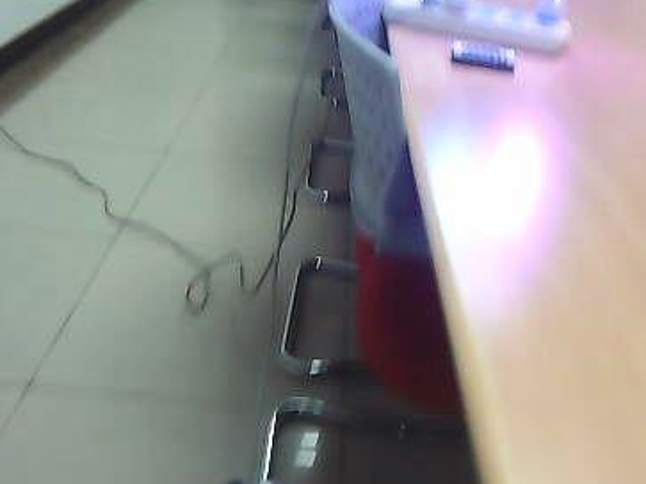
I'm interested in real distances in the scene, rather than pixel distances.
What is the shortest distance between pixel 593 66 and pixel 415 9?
27.8 cm

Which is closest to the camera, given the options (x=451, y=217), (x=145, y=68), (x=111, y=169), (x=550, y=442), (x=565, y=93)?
(x=550, y=442)

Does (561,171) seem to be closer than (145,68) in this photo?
Yes

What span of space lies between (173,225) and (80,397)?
2.495ft

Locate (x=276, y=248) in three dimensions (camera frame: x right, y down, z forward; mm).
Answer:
(-126, 17, 2209)

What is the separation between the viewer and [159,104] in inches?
124.14

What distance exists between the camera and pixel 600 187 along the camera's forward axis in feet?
2.315

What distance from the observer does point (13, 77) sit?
3295mm

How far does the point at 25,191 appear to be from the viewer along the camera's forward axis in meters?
2.381

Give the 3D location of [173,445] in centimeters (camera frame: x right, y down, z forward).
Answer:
(-27.4, 37.3, 151.5)

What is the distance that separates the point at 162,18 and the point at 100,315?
288.5cm

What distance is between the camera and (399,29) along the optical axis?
47.19 inches

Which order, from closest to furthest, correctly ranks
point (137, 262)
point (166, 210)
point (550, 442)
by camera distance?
point (550, 442) < point (137, 262) < point (166, 210)

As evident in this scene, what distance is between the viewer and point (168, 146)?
2788mm

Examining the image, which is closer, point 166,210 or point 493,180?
point 493,180

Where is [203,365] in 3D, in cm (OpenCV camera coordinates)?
(-25.2, 26.1, 173.0)

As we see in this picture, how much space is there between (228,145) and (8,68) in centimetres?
113.7

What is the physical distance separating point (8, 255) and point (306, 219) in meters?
0.824

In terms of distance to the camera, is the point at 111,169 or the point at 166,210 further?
the point at 111,169

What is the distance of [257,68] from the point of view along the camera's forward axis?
3.719m

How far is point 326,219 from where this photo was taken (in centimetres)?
240.4

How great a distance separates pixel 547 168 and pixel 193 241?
62.02 inches

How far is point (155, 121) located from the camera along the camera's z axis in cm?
299.0
